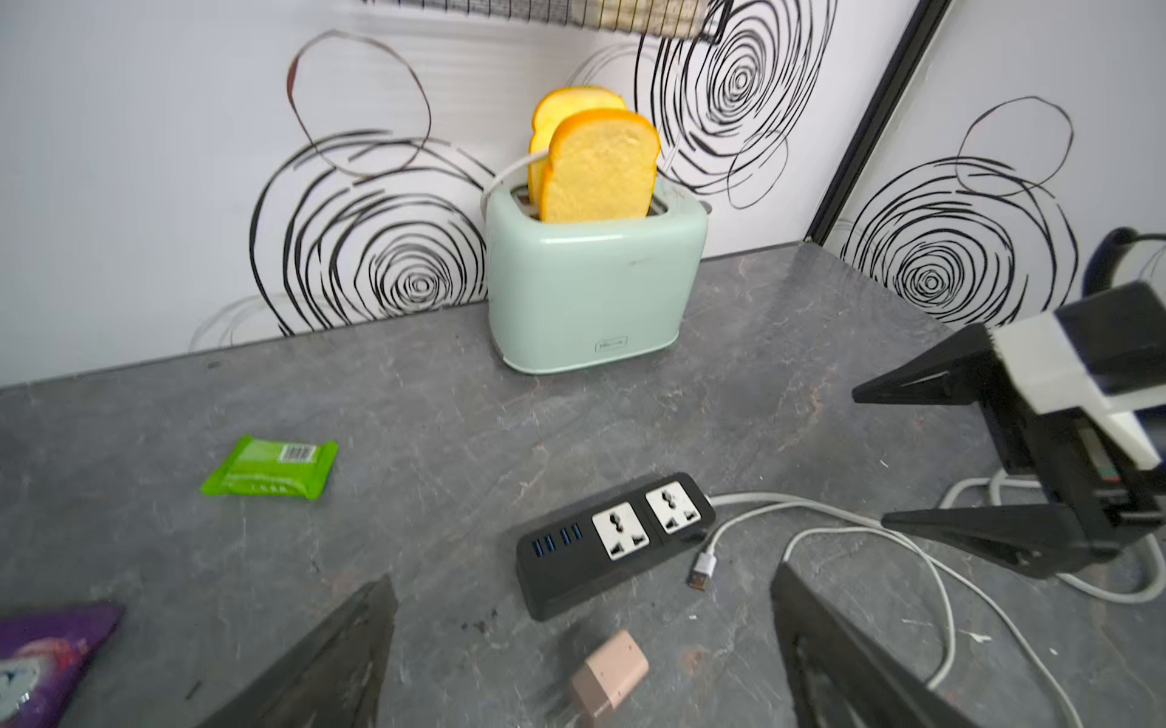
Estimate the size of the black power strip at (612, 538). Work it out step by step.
Real span ≈ 16.1 cm
Endpoints: (520, 585), (703, 493)
Apparent span = √((703 − 520)² + (585 − 493)²) = 205 px
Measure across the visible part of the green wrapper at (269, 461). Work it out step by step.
Real span ≈ 4.3 cm
Endpoints: (268, 495), (270, 441)
Apparent span = √((270 − 268)² + (495 − 441)²) = 54 px
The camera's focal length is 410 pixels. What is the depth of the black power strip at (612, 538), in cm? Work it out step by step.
Depth = focal length × real span / apparent span = 410 × 16.1 / 205 = 32.2 cm
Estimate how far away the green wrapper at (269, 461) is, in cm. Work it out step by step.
Depth = focal length × real span / apparent span = 410 × 4.3 / 54 = 32.6 cm
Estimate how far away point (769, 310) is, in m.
0.61
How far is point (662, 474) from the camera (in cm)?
38.8
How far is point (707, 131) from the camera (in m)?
0.59
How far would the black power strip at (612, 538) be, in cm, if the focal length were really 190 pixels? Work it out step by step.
Depth = focal length × real span / apparent span = 190 × 16.1 / 205 = 14.9 cm
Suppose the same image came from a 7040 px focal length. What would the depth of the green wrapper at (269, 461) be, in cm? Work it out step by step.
Depth = focal length × real span / apparent span = 7040 × 4.3 / 54 = 560.6 cm
